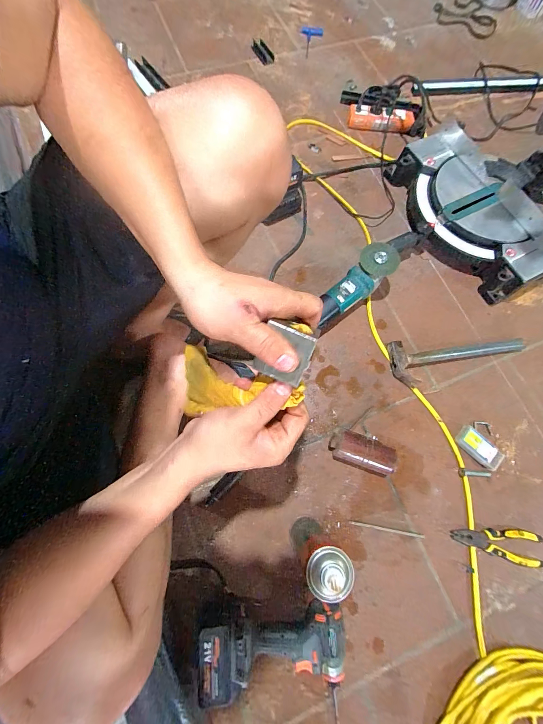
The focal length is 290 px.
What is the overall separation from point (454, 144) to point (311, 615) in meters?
1.123

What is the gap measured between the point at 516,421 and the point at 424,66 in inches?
51.12

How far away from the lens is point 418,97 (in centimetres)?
93.5

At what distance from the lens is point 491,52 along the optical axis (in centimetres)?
104.8

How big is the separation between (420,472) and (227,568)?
42.5cm

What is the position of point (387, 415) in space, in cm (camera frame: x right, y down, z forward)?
(25.7, 11.9, 64.5)

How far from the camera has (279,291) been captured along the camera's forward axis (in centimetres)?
27.8

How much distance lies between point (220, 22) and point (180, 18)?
0.170 m

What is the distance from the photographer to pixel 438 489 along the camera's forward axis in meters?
0.602

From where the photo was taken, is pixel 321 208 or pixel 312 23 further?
pixel 312 23

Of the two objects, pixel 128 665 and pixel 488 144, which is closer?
pixel 128 665

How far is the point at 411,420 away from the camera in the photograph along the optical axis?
0.645 m

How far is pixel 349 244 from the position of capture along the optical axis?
0.769 metres

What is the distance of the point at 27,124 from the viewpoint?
874 millimetres

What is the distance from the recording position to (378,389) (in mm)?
661

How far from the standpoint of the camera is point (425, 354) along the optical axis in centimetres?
66.5

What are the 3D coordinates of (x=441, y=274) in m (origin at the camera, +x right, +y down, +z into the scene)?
(0.447, -0.231, 0.769)

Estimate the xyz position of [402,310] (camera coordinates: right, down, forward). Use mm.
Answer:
(326, -127, 724)

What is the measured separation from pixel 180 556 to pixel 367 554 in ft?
1.166

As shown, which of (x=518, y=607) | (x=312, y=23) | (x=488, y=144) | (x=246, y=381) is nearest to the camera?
(x=246, y=381)

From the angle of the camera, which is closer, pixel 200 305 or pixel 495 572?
pixel 200 305

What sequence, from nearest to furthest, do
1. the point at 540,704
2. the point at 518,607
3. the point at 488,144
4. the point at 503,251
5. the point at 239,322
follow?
the point at 239,322
the point at 540,704
the point at 518,607
the point at 503,251
the point at 488,144

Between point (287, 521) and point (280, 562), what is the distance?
0.226 ft
